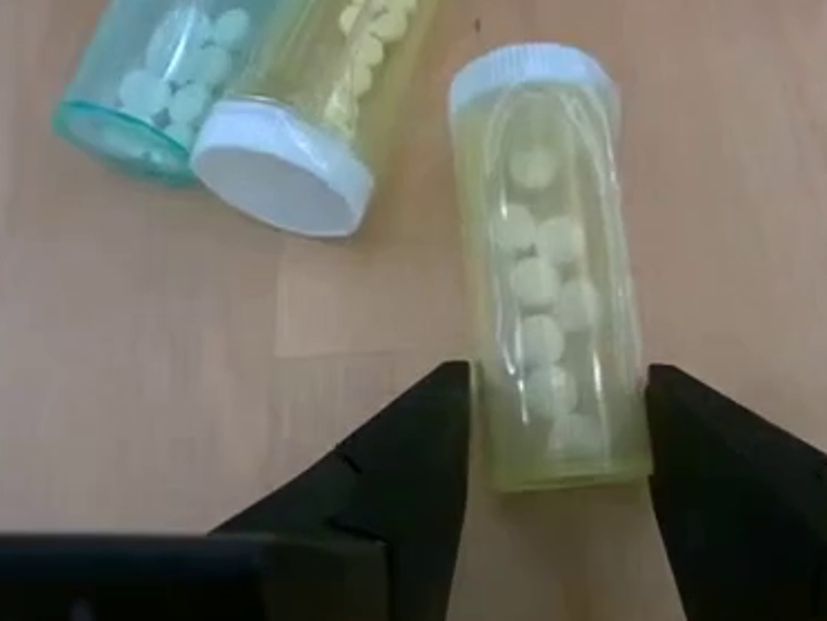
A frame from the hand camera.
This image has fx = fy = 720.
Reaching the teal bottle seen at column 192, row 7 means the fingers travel 6 centimeters left, 6 centimeters up and 3 centimeters forward.
